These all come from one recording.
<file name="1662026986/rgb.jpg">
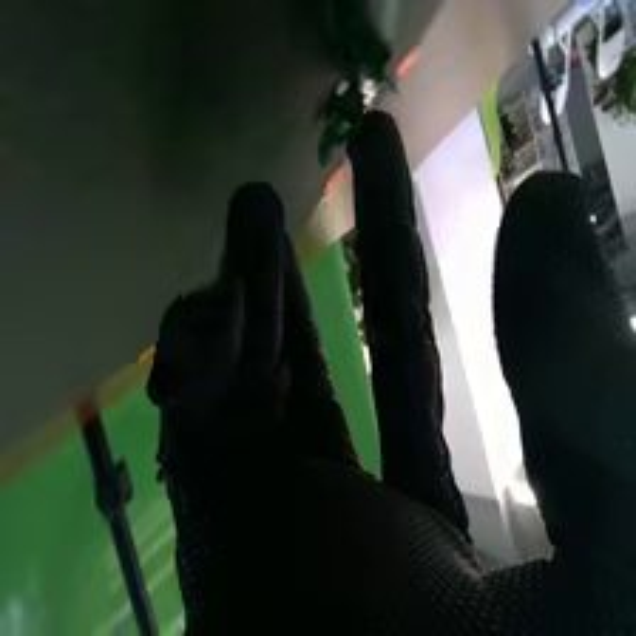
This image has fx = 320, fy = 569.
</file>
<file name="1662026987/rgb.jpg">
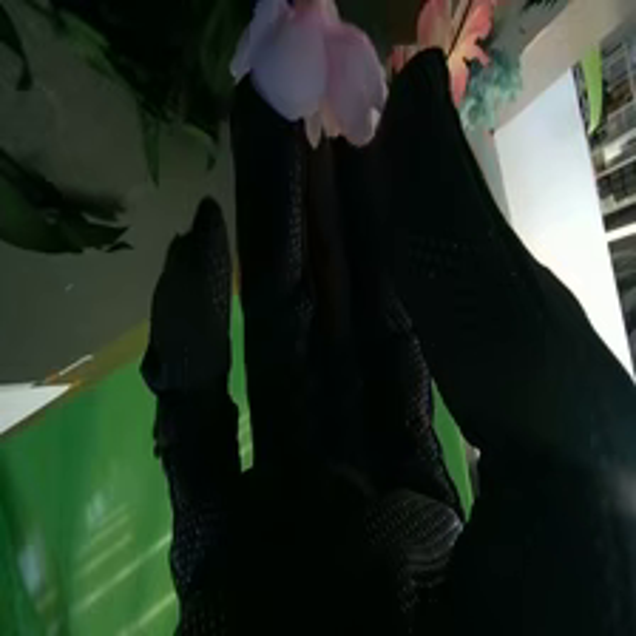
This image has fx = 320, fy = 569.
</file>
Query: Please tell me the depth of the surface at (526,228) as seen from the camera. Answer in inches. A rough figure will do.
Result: 89
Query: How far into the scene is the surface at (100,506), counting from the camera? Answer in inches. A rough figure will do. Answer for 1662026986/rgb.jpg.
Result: 15
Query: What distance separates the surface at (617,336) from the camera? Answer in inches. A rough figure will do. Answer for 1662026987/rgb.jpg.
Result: 79
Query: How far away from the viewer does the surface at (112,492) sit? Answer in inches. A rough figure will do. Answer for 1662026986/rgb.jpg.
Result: 15
